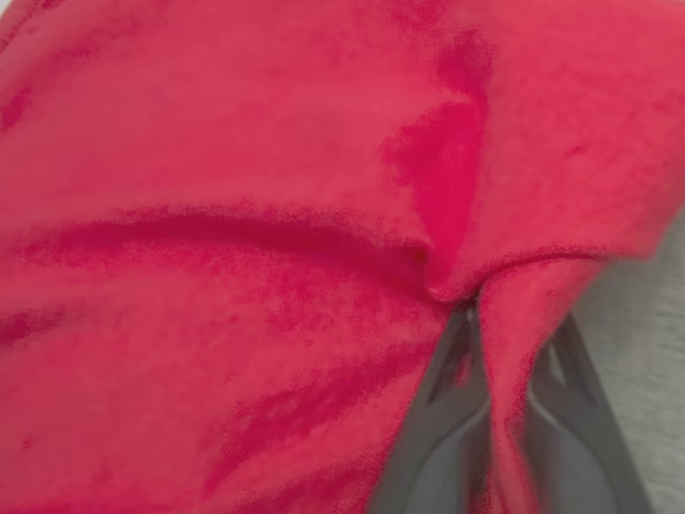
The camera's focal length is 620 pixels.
Calculate the distance from the spot at (228, 164) to the spot at (680, 469).
1) 47 millimetres
2) 22 millimetres
3) 98 millimetres
4) 11 millimetres
-> 3
Say the depth of the spot at (228, 164).
1) 128 millimetres
2) 203 millimetres
3) 321 millimetres
-> 1
Can you tell how far the spot at (680, 469) is from the camera?
1) 226 millimetres
2) 56 millimetres
3) 142 millimetres
4) 89 millimetres
-> 4
